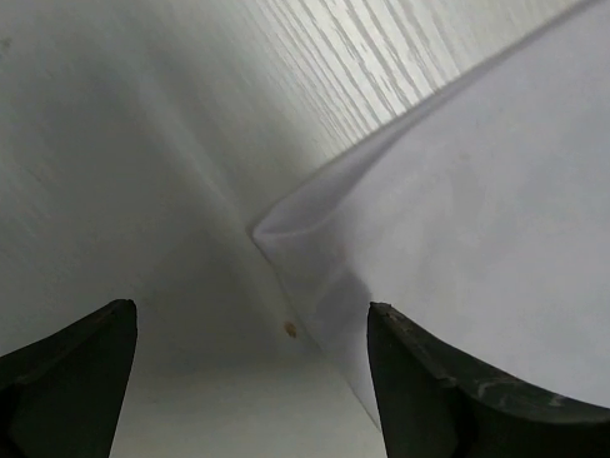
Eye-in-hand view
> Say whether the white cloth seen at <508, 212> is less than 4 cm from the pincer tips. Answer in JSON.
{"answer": false}
